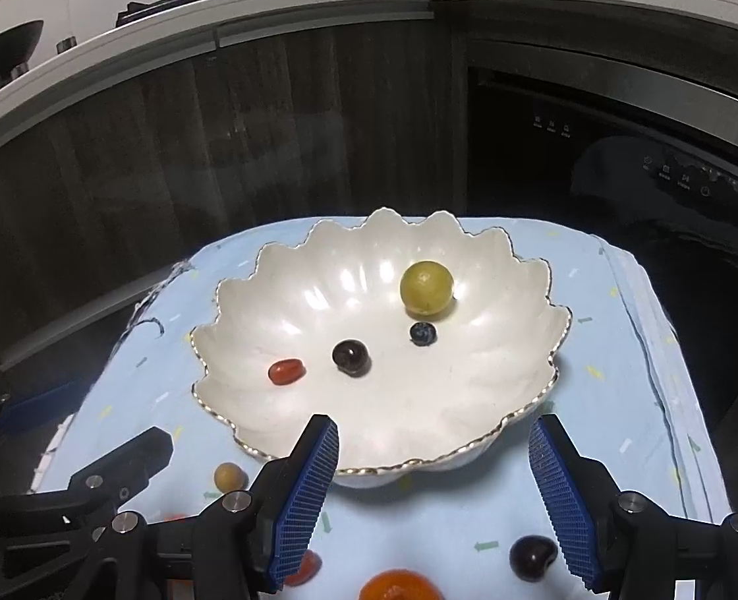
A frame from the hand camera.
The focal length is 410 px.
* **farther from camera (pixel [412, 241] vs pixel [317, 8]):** pixel [317, 8]
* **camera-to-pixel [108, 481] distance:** 11 centimeters
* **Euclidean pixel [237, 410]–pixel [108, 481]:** 16 centimeters
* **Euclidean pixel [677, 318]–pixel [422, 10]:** 63 centimeters
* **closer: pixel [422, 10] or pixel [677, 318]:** pixel [677, 318]
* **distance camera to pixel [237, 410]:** 28 centimeters
